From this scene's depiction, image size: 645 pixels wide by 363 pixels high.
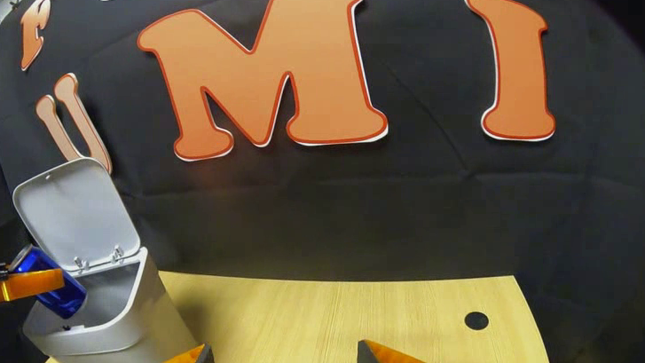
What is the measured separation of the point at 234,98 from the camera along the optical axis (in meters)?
0.47

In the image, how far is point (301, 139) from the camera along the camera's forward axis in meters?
0.49

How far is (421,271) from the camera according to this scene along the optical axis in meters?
0.60

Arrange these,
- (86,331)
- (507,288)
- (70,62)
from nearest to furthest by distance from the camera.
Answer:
1. (86,331)
2. (70,62)
3. (507,288)

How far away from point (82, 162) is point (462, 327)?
76.5cm

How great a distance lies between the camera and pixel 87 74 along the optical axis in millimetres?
406

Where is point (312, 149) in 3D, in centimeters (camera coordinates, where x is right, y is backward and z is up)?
(-1.6, -50.0, 6.4)

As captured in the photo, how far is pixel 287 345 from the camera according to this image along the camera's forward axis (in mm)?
453

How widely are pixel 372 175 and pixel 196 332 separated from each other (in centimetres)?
50.8

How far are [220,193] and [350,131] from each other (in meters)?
0.29

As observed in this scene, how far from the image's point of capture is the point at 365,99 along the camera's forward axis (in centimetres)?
45.3

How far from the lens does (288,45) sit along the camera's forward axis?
42.4cm

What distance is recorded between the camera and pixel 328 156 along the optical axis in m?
0.50

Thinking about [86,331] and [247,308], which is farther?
[247,308]

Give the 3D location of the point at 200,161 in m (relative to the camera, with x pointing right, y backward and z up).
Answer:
(-0.232, -0.522, 0.049)

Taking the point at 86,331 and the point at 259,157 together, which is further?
the point at 259,157

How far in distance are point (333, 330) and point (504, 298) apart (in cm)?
40.4

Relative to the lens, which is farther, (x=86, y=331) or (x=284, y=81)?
(x=284, y=81)

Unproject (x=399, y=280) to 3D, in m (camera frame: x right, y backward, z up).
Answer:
(0.187, -0.616, -0.250)

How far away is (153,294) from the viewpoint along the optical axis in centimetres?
35.0

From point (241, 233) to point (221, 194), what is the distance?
0.11 metres

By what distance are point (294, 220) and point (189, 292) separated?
0.35 m

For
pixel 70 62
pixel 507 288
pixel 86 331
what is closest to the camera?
pixel 86 331
